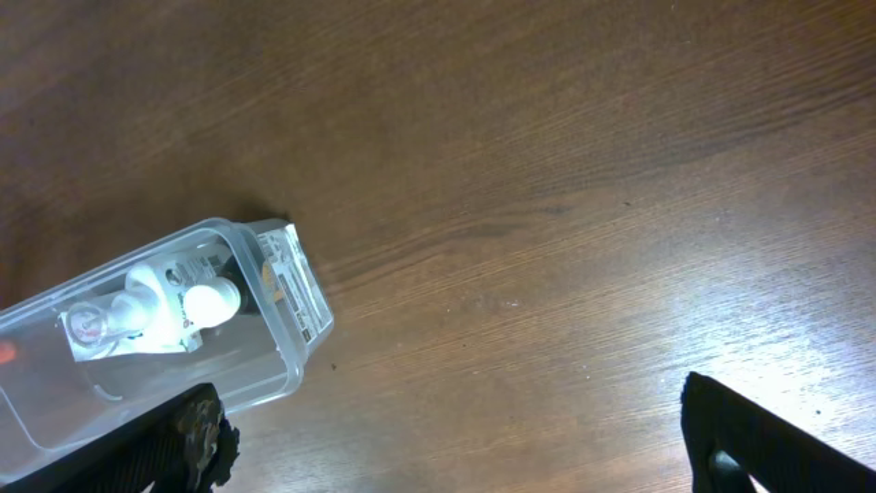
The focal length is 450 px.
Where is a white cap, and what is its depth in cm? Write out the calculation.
Location: (211, 301)
Opposite edges: (186, 315), (237, 290)
Span in pixels = sqrt((237 - 186)^2 + (315 - 290)^2) = 57 px
Real span: about 3.6 cm
Depth = focal length * real span / span in pixels = 450 * 3.6 / 57 = 28.4 cm
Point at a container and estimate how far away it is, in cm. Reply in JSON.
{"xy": [69, 397], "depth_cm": 47.6}
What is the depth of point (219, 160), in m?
0.391
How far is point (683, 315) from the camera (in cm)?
35.1
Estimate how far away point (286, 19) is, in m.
0.358
